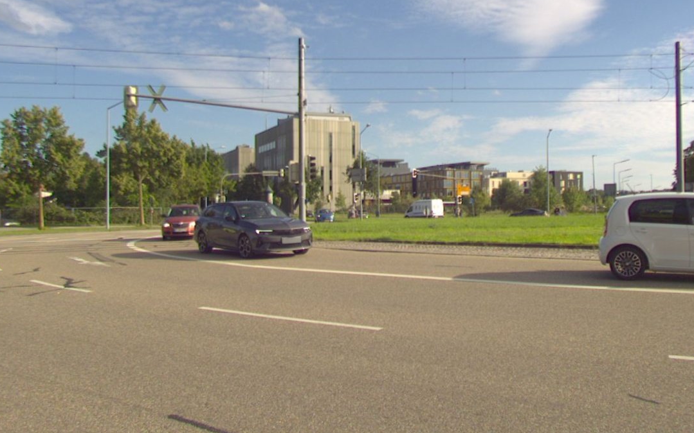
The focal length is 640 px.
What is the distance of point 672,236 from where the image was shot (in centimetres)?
1022

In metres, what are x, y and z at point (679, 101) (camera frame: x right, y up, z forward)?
(15.86, 5.35, 29.74)

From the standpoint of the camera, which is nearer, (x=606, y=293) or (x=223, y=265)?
(x=606, y=293)

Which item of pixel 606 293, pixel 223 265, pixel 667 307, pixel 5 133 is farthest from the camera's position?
pixel 5 133

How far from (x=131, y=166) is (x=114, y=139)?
3.07 meters

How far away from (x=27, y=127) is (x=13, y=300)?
1646 inches

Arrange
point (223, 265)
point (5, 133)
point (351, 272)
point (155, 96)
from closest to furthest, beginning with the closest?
point (351, 272) → point (223, 265) → point (155, 96) → point (5, 133)

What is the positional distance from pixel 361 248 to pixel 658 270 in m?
9.68

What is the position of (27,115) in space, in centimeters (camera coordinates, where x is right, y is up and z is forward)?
(-2368, 729, 4849)

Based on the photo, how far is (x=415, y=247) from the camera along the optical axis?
18839 millimetres

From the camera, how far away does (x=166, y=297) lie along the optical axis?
33.6 ft

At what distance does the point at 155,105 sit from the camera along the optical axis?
28.0 meters

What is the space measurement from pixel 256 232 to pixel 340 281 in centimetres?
542

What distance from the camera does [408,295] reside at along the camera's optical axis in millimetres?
9737

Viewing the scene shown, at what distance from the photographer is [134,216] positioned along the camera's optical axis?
69306 mm

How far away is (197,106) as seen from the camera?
92.9 feet

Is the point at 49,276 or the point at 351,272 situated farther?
the point at 49,276

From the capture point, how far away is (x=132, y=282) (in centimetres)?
1230

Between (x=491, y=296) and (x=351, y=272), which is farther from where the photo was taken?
(x=351, y=272)

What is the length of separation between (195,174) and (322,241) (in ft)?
194

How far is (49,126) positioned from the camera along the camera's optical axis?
1871 inches

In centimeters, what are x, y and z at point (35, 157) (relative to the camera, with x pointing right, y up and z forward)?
(-2228, 415, 4680)

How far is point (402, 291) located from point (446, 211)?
6981cm
